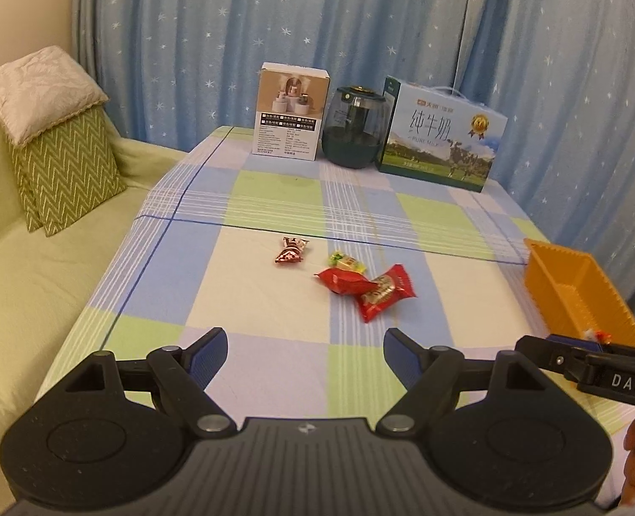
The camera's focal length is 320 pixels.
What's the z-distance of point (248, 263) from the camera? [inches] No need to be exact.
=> Approx. 15 inches
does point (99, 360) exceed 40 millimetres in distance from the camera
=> Yes
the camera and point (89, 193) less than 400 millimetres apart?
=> No
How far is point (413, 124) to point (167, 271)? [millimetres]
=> Approx. 545 millimetres
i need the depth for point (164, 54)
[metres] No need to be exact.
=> Approx. 0.89 metres
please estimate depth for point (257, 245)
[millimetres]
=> Approx. 408 millimetres
